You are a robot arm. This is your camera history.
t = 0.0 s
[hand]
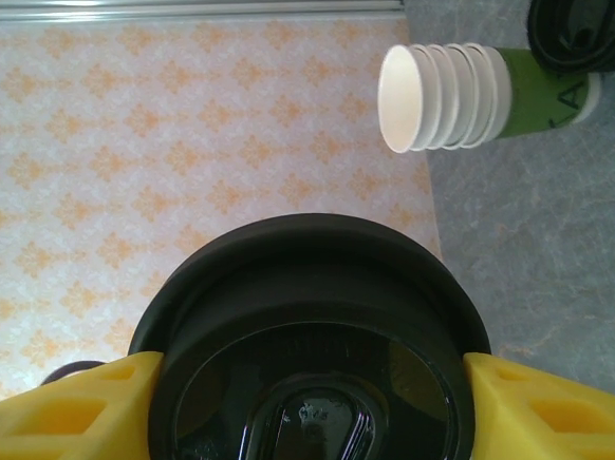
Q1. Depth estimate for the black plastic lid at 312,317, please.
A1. approximately 0.077 meters

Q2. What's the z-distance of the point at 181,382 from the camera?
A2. approximately 0.079 meters

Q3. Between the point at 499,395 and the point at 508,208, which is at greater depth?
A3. the point at 508,208

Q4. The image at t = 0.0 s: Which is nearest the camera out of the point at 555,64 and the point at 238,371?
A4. the point at 238,371

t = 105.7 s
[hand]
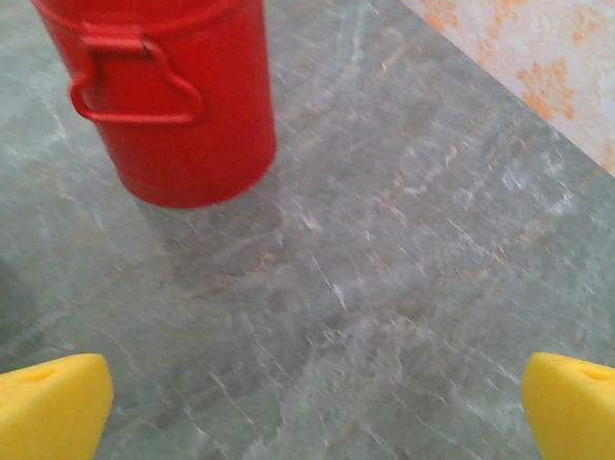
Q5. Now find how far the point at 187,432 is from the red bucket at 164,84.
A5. approximately 0.128 meters

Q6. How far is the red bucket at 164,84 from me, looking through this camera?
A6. approximately 0.147 meters

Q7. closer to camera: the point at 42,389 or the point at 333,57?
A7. the point at 42,389

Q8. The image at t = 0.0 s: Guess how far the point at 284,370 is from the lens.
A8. approximately 0.084 meters

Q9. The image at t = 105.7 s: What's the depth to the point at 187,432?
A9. approximately 0.156 meters

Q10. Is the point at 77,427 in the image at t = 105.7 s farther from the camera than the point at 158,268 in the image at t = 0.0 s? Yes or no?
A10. no

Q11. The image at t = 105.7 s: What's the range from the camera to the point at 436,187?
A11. approximately 0.223 meters

